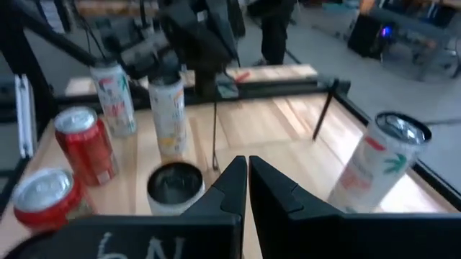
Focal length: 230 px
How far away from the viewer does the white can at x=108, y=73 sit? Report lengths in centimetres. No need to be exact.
I'd estimate 41cm.
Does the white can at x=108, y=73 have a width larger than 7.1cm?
No
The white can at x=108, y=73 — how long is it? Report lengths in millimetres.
Somewhere around 151mm.
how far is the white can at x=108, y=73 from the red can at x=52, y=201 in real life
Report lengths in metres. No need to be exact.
Best guess: 0.24m.
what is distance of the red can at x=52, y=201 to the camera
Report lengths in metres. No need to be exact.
0.24m from the camera.
